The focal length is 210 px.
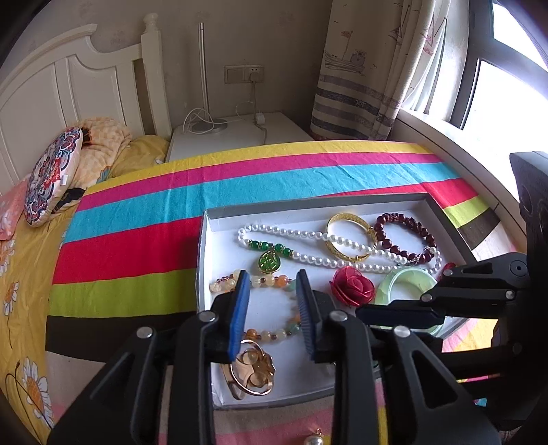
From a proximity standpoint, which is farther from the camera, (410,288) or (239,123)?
(239,123)

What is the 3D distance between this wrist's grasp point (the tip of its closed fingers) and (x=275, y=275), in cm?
5.3

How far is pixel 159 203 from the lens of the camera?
24.3 centimetres

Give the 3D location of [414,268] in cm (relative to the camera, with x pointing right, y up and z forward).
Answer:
(13.4, -4.1, 16.5)

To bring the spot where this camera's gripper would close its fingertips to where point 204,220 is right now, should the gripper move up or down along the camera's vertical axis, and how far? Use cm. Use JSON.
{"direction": "up", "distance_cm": 3.9}

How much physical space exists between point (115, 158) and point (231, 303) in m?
0.81

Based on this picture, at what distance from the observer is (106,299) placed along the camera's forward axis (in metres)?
0.15

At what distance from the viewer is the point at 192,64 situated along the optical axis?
63.1cm

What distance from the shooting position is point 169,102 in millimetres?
715

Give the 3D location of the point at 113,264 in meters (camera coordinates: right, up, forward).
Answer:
(-0.173, -0.042, 0.179)

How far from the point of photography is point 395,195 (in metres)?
0.23

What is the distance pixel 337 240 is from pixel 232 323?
0.14m

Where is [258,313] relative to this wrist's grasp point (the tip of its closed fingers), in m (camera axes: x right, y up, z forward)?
(-0.011, -0.036, 0.028)

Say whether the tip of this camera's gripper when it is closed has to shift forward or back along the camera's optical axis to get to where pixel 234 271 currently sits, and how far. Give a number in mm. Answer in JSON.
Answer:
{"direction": "forward", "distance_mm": 50}

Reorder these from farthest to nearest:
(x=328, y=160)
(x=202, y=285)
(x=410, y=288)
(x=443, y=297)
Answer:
(x=328, y=160)
(x=410, y=288)
(x=202, y=285)
(x=443, y=297)

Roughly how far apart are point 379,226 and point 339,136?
23.83 inches

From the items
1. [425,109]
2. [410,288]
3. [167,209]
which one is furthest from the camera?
[425,109]

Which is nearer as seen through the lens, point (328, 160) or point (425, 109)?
point (328, 160)

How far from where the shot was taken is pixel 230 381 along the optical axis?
0.10 meters

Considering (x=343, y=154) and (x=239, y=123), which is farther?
(x=239, y=123)

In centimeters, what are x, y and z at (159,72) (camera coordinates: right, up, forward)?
(-44.7, 59.9, 57.2)

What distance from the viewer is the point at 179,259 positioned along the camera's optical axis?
0.19 meters

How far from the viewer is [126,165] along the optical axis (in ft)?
1.90

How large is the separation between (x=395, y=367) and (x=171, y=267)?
194 mm

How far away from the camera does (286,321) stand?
0.506ft

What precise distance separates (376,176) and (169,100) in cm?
86.2

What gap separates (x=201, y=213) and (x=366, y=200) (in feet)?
0.63
